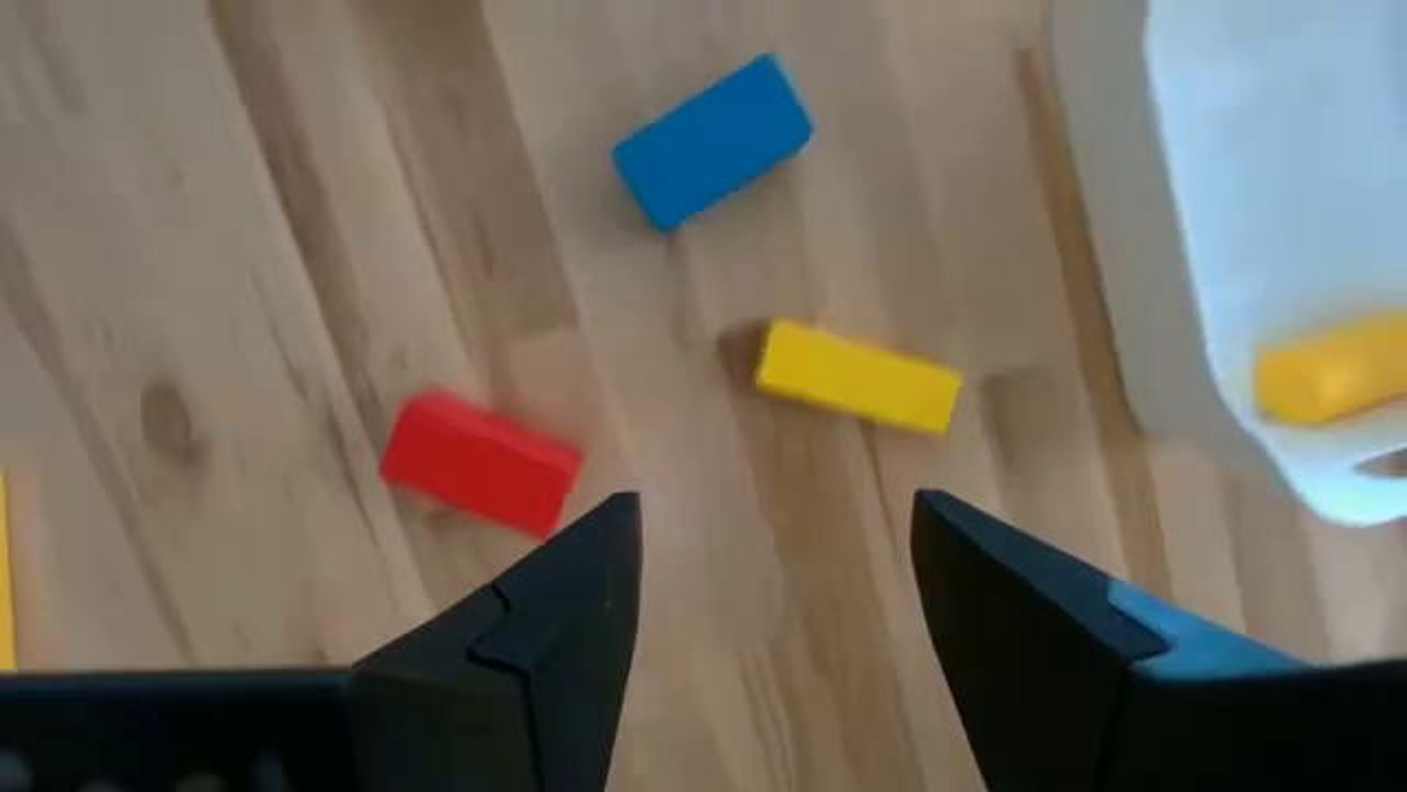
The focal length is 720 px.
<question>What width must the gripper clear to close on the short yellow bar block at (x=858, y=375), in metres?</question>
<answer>0.025 m</answer>
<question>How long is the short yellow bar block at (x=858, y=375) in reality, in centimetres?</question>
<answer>7.5 cm</answer>
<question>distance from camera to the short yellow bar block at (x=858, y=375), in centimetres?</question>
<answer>25.3 cm</answer>
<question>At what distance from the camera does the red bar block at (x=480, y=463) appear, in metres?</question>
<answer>0.234 m</answer>
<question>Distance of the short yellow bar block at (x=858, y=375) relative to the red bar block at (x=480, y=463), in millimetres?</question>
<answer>133 mm</answer>
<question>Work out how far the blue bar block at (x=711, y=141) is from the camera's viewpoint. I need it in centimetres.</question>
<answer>22.5 cm</answer>
